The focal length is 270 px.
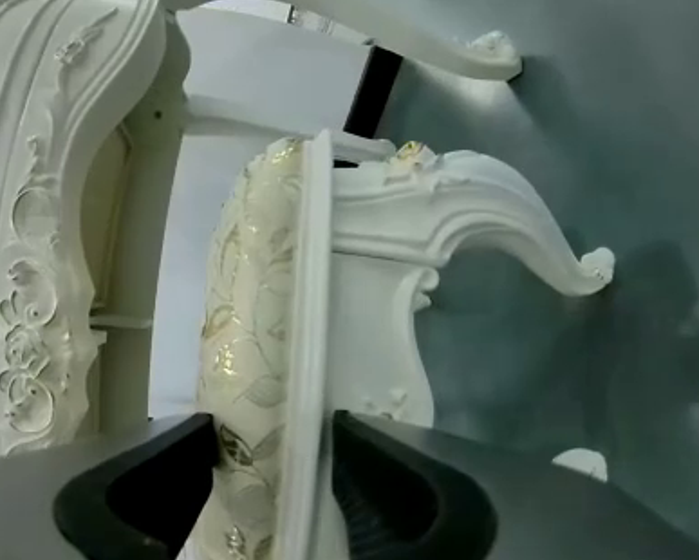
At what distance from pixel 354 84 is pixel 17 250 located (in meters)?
0.887

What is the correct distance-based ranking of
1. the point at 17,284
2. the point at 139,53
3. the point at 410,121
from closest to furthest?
1. the point at 17,284
2. the point at 139,53
3. the point at 410,121

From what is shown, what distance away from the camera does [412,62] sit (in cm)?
65.4

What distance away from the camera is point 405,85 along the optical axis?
682 millimetres

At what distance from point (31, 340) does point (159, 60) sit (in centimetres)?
26.9

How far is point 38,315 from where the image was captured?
10.9 cm

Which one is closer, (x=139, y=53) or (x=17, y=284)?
(x=17, y=284)

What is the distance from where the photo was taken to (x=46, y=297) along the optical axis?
11.4cm

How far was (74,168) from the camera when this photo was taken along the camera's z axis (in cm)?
13.4

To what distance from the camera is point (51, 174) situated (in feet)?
0.376

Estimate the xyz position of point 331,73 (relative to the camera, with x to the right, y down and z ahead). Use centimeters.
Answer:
(-2.1, -59.8, 69.4)

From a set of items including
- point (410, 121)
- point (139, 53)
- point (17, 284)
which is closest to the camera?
point (17, 284)

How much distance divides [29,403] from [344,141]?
27.77 inches

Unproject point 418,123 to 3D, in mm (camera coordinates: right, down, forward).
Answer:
(186, -385, 651)

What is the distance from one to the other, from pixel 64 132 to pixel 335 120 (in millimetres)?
759

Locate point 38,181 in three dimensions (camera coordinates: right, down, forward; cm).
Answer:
(-21.6, -7.6, 10.9)

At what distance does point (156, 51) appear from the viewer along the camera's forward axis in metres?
0.159

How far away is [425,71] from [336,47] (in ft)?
0.906

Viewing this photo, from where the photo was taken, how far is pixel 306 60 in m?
0.652

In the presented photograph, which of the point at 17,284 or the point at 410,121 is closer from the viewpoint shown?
the point at 17,284

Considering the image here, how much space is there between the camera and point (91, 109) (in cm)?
12.8

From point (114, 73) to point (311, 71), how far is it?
2.268 ft
